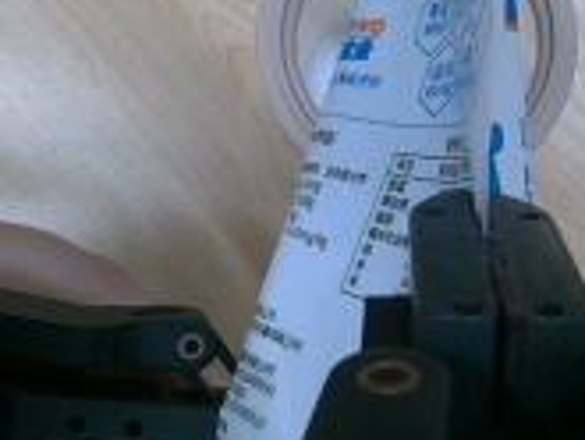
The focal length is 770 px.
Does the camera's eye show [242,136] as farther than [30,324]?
Yes

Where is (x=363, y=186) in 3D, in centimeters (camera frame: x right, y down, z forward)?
(1.3, -0.6, 13.8)

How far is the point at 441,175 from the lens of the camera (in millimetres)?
131

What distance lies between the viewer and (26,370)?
144 millimetres

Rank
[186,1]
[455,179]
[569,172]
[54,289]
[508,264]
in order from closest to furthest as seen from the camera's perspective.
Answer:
[508,264] < [455,179] < [54,289] < [569,172] < [186,1]

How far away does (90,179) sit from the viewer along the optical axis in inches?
11.55

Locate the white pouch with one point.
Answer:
(413,186)

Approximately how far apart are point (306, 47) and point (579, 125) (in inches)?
5.02

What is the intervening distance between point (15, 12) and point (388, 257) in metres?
0.219

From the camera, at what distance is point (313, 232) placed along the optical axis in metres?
0.142

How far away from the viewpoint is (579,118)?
27.1 centimetres

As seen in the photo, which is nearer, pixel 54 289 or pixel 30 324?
pixel 30 324

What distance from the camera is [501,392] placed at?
81mm

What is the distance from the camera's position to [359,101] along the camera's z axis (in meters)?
0.143

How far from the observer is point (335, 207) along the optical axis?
140 mm

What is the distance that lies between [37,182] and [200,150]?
0.197 feet

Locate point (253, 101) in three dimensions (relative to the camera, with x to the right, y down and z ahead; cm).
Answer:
(-1.3, -4.3, 28.6)

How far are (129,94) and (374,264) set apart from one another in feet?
0.600
